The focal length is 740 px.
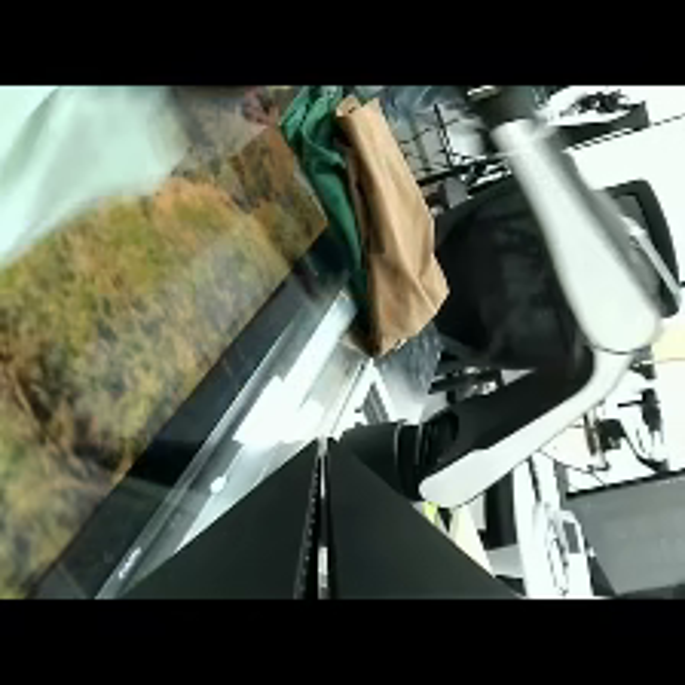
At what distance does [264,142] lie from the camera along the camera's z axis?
83.8 cm

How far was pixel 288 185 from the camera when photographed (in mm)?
878

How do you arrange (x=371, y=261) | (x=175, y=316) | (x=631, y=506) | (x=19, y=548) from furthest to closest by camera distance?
(x=631, y=506), (x=371, y=261), (x=175, y=316), (x=19, y=548)

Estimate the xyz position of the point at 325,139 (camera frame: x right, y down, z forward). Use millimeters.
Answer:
(8, -264, 901)

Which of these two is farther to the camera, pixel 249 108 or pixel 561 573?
pixel 561 573

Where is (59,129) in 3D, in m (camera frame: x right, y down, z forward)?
(-0.191, -0.165, 0.539)

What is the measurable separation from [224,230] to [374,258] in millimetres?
268

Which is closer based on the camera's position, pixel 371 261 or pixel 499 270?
pixel 371 261

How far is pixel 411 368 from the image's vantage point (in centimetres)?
115.0

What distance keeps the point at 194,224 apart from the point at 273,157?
207mm

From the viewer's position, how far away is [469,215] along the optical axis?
174.5 cm

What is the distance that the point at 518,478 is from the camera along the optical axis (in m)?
1.705

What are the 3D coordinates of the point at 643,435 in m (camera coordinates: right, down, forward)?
(1.346, 0.339, 3.045)

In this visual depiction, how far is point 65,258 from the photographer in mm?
531

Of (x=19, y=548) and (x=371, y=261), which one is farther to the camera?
(x=371, y=261)

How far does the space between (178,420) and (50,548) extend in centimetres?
17.2

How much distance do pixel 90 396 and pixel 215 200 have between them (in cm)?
27.7

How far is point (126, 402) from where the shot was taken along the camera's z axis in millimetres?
566

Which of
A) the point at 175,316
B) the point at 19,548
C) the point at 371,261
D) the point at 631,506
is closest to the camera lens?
the point at 19,548

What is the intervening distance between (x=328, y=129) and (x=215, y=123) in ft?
0.669

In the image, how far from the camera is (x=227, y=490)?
64.7 centimetres

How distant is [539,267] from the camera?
1.650m

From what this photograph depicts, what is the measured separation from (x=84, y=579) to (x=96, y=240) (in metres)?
0.250
